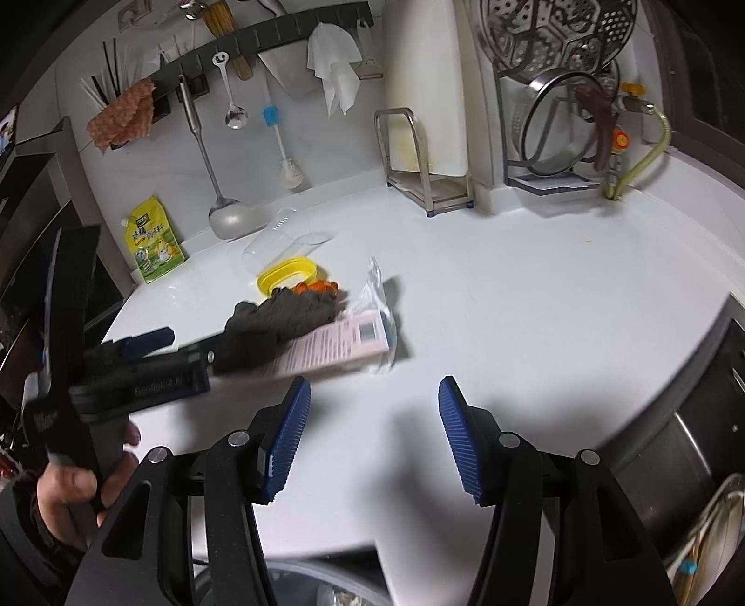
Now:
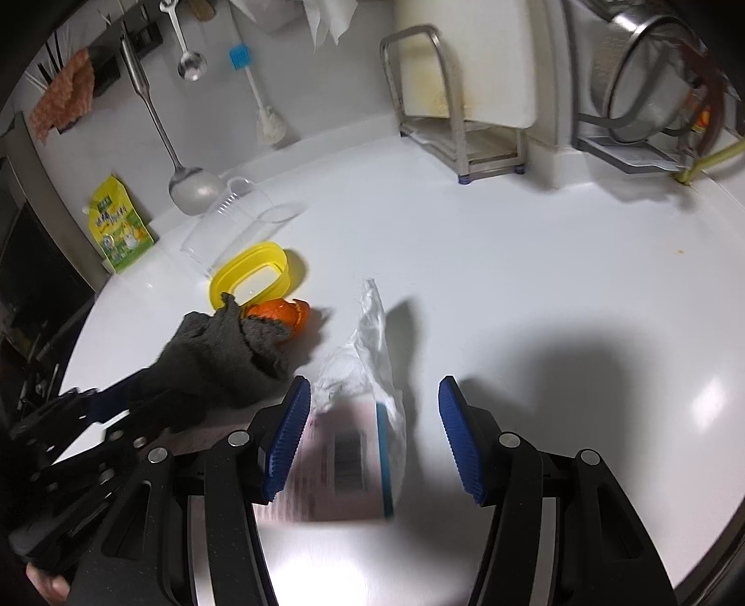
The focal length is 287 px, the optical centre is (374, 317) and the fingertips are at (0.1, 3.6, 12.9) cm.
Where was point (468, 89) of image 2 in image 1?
[430, 153]
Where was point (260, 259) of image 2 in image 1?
[293, 268]
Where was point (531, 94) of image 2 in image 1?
[464, 155]
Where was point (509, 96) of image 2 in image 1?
[452, 157]
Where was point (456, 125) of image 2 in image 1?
[424, 177]
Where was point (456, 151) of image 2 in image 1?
[424, 195]
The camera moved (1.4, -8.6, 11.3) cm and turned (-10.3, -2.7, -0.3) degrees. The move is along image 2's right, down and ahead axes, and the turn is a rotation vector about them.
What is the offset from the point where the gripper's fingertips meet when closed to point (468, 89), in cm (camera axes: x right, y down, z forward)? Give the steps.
Same point in image 1: (430, 153)
Lens distortion: too large to triangulate
Depth ≈ 17.1 cm
Right of the camera ≈ 7.7 cm
Down from the camera ≈ -18.8 cm
Offset = (right, down, depth) − fingertips = (7.7, -18.8, 17.1) − (0.1, 3.6, 12.9) = (7.6, -22.4, 4.2) cm
If I closed now, would that point be between the fingertips? no
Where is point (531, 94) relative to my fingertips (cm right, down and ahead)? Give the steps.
Same point in image 1: (464, 155)
Lens distortion: too large to triangulate
Depth ≈ 12.2 cm
Right of the camera ≈ 10.3 cm
Down from the camera ≈ -14.5 cm
Offset = (right, down, depth) − fingertips = (10.3, -14.5, 12.2) − (0.1, 3.6, 12.9) = (10.2, -18.1, -0.7) cm
If I closed now, would that point be between the fingertips? no
